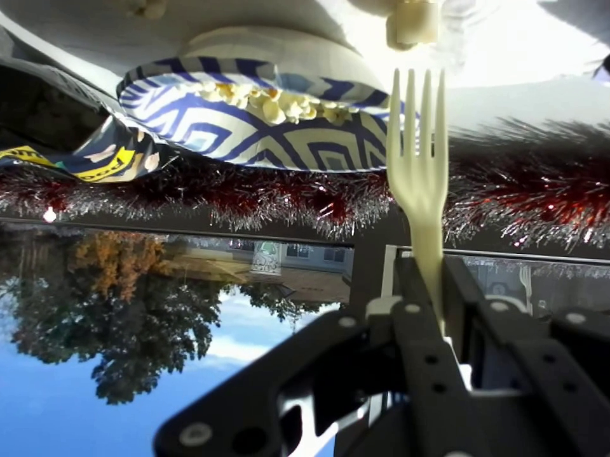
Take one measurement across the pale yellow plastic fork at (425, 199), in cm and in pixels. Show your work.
True size ≈ 1.8 cm
Opposite edges: (395, 199), (445, 199)
Size in the image = 445 − 395 = 50 px
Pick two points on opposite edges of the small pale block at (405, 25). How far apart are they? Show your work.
True size ≈ 2.0 cm
Opposite edges: (386, 25), (438, 25)
Size in the image = 438 − 386 = 52 px
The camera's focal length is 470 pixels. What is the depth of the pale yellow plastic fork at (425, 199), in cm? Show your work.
Depth = focal length × true size ÷ size in the image = 470 × 1.8 ÷ 50 = 16.9 cm
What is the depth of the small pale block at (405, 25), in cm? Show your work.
Depth = focal length × true size ÷ size in the image = 470 × 2.0 ÷ 52 = 18.1 cm
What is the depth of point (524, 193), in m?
0.366
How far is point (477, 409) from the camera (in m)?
0.089
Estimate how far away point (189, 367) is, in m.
1.678
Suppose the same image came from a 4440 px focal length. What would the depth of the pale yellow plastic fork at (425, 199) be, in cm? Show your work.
Depth = focal length × true size ÷ size in the image = 4440 × 1.8 ÷ 50 = 159.8 cm
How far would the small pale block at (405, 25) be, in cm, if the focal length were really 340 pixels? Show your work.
Depth = focal length × true size ÷ size in the image = 340 × 2.0 ÷ 52 = 13.1 cm
